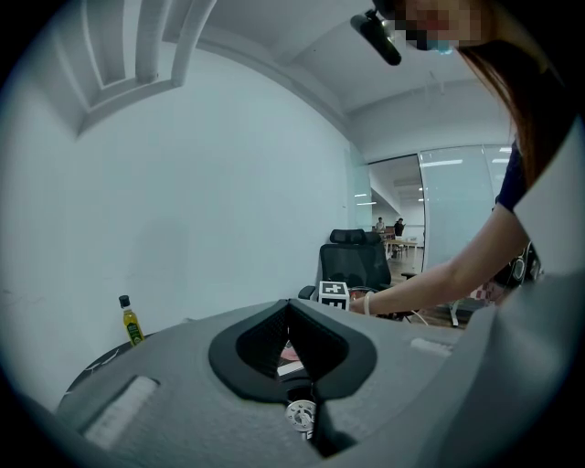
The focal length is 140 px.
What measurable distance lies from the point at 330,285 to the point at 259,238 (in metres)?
0.655

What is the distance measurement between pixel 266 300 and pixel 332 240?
863 millimetres

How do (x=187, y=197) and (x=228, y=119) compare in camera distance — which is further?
(x=228, y=119)

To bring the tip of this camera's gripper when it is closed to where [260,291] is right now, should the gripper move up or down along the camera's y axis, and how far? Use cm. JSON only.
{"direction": "down", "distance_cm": 35.8}

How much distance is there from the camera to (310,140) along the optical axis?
124.2 centimetres

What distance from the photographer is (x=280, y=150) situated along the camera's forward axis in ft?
3.259

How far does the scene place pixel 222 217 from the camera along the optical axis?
732mm

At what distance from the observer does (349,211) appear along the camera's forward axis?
5.907 feet

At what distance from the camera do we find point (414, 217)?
2.685m

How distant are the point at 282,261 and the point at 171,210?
784 millimetres

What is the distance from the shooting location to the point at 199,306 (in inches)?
24.85

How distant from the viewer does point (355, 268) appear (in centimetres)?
120.1

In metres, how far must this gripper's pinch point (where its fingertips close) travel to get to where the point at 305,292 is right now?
0.929

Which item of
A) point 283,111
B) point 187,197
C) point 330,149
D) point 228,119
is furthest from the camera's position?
point 330,149

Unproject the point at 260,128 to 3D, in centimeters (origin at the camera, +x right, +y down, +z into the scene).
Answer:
(-21.8, -76.1, 86.5)

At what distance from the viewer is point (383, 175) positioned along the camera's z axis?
2.803 m

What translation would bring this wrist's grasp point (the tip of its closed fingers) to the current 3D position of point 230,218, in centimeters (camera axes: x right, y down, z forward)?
(-35.0, -12.8, 65.4)

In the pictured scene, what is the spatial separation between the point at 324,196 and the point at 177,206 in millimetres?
1240

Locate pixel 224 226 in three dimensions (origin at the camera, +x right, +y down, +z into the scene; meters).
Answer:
(-0.371, -0.032, 0.740)

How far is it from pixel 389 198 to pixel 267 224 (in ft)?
11.731

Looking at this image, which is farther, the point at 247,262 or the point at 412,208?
the point at 412,208

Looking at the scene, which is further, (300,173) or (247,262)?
(300,173)

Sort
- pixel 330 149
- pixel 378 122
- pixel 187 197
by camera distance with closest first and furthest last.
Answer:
pixel 187 197 → pixel 330 149 → pixel 378 122

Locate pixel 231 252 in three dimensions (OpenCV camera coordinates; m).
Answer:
(-0.340, 0.123, 0.770)

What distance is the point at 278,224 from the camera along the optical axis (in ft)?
3.265

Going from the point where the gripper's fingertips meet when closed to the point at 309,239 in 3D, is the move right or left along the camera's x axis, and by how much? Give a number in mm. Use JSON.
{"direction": "right", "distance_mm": 168}

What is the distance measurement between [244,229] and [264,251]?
207 millimetres
